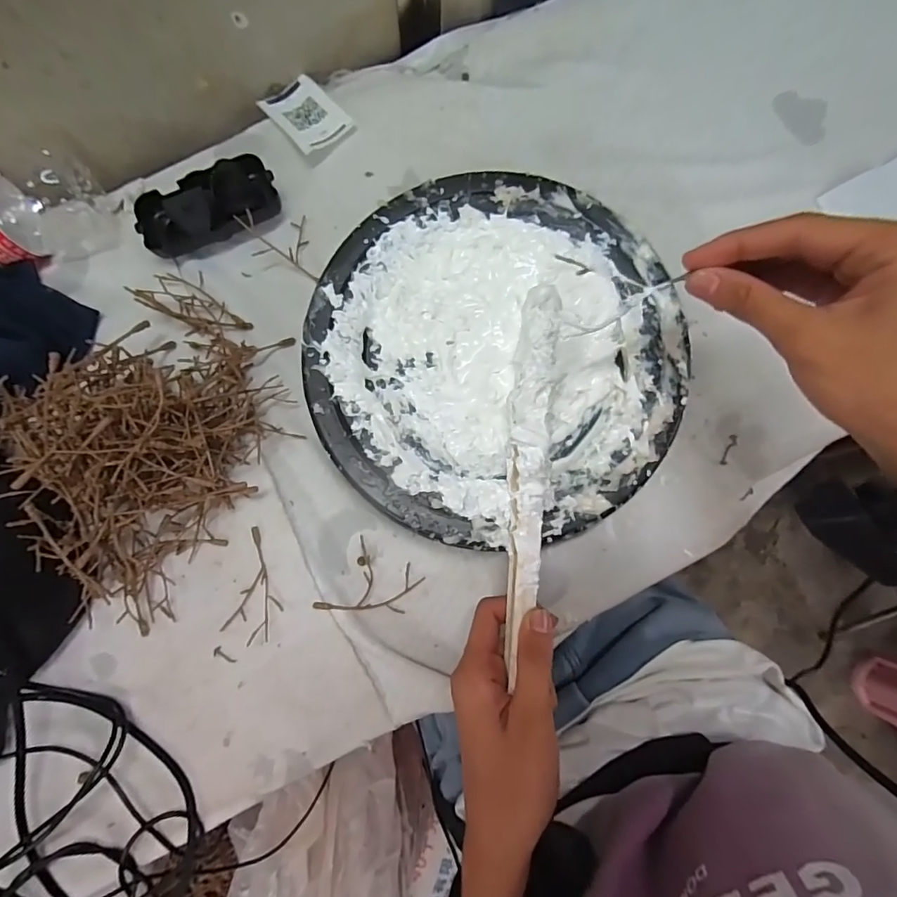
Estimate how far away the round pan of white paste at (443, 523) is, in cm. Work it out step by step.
Endpoints: (300, 360), (690, 360)
Physical span: about 29.6 cm
Span in the image = 690 - 300 = 390 px
Focal length: about 480 px
Depth = focal length * physical span / span in the image = 480 * 29.6 / 390 = 36.4 cm
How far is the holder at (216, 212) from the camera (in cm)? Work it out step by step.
Endpoints: (138, 233), (272, 174)
Physical span: about 11.8 cm
Span in the image = sqrt((272 - 138)^2 + (233 - 174)^2) = 146 px
Depth = focal length * physical span / span in the image = 480 * 11.8 / 146 = 38.8 cm
